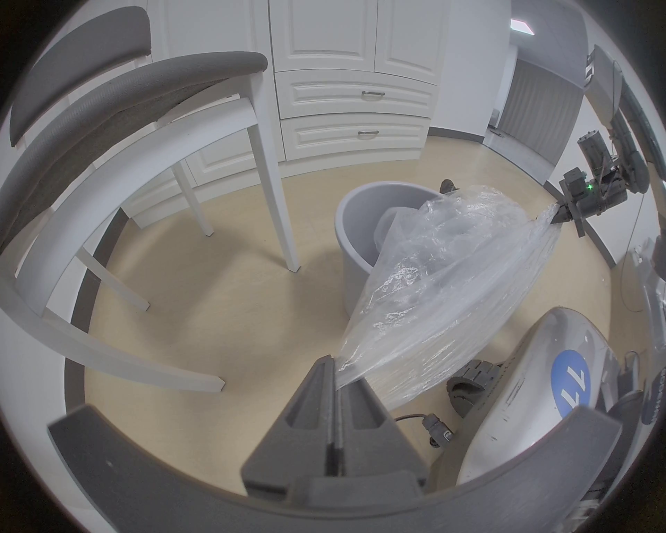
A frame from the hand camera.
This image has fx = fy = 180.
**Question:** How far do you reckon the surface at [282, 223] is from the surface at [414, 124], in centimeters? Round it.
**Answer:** 93 cm.

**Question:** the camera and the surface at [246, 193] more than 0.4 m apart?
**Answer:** Yep.

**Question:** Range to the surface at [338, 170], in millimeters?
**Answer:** 810 mm.

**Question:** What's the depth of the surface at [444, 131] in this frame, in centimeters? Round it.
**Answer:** 136 cm.

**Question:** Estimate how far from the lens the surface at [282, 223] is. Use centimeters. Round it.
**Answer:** 34 cm.

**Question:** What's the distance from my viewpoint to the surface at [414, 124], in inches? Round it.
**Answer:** 29 in.

